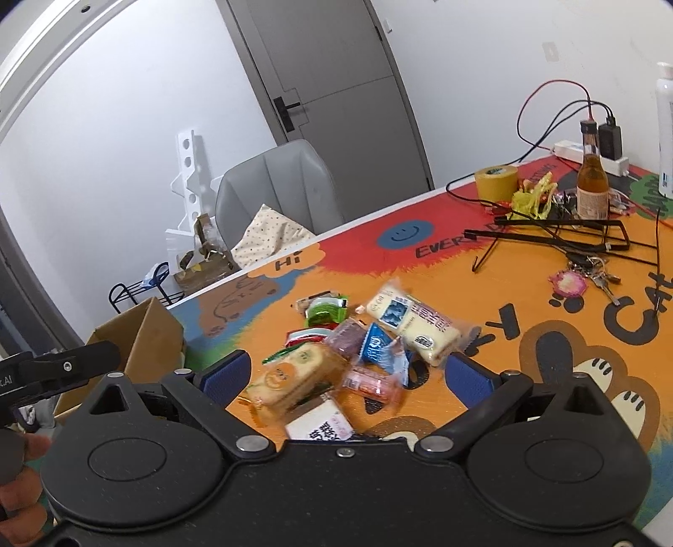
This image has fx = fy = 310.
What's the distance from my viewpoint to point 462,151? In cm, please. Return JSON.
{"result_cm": 140.7}
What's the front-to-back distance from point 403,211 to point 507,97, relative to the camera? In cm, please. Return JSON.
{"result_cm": 24.9}
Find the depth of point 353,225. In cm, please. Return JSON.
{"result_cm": 62.3}
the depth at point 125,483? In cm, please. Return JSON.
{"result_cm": 3.6}
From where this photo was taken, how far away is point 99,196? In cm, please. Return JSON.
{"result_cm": 173.7}
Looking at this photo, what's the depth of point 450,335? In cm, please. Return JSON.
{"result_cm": 27.0}
